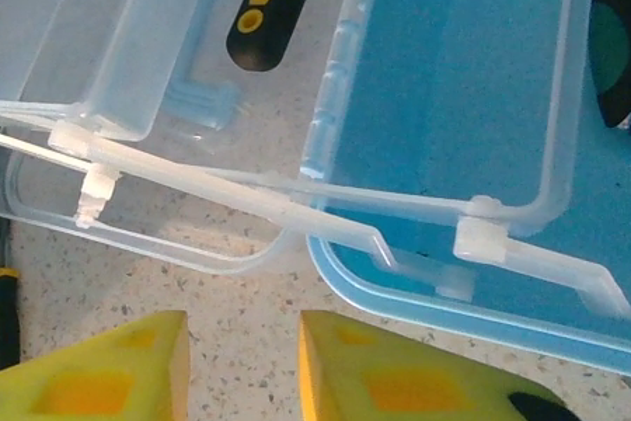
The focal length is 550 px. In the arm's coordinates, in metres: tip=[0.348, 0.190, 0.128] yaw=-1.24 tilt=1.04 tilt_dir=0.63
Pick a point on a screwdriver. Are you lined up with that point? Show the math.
Screwdriver: pixel (271, 4)
Spot straight below the gripper: (402, 389)
Gap right in the picture: about -0.003 m
Gap up in the picture: about 0.097 m
Picture right, in the arm's axes = (cos(yaw), sin(yaw)) = (cos(-1.24), sin(-1.24)) = (0.325, -0.946)
Picture up, in the arm's axes = (-sin(yaw), cos(yaw)) = (0.946, 0.325)
Move = gap right * picture right + gap up * picture up = -0.003 * (0.325, -0.946) + 0.097 * (0.946, 0.325) = (0.091, 0.034) m
Target = tip + move = (0.348, 0.190) + (0.091, 0.034) = (0.439, 0.224) m
Distance to move = sqrt(0.091^2 + 0.034^2) = 0.097 m
Lined up (within 0.02 m)? 0.097 >= 0.02, so no
